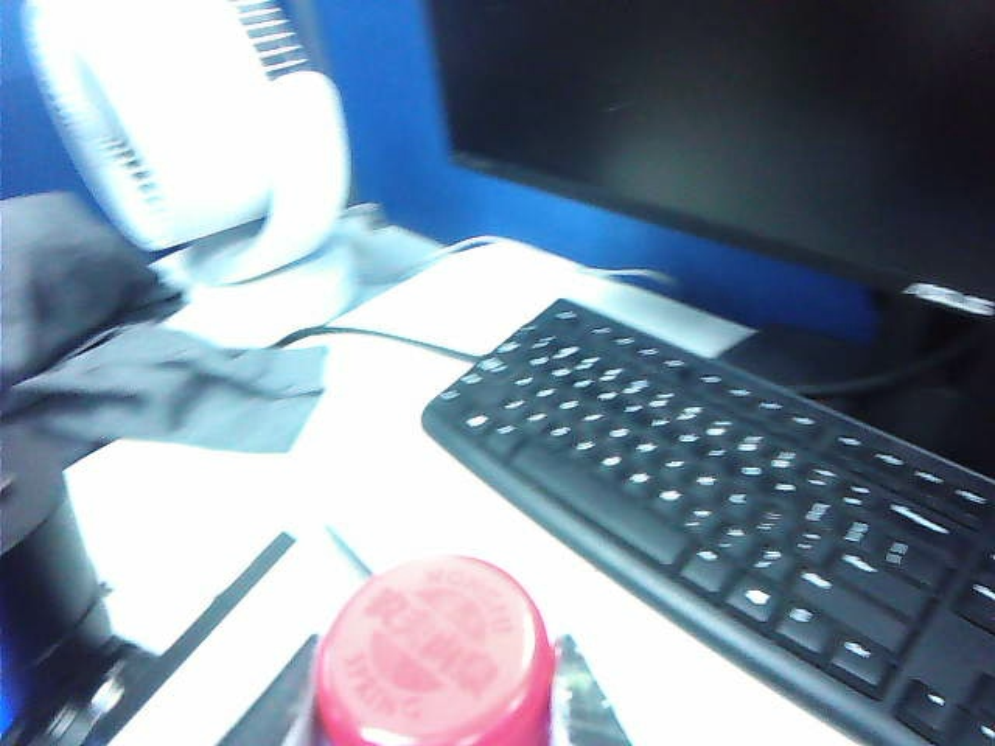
<question>Between the red cap at pixel 437,656 and the dark monitor, which has the smaller pixel column number, counting from the image's left edge: the red cap at pixel 437,656 or the dark monitor?</question>
<answer>the red cap</answer>
<question>Should a gripper that must stay clear of the red cap at pixel 437,656 avoid moving right from the dark monitor, as seen by the camera?</question>
<answer>no</answer>
<question>If the image were flipped top to bottom before planning, on which side, left or right, would the keyboard at pixel 820,547 appear?</question>
<answer>right</answer>
<question>If you index the photo as a matrix with rows counted from the top, does the dark monitor sit in an earlier row than the red cap at pixel 437,656?</question>
<answer>yes</answer>
<question>If someone denied that the dark monitor is farther from the camera than the red cap at pixel 437,656, would they be wrong or right?</question>
<answer>wrong</answer>
<question>Rotating the picture 90 degrees counterclockwise, which would sit farther right, the red cap at pixel 437,656 or the dark monitor?</question>
<answer>the red cap</answer>
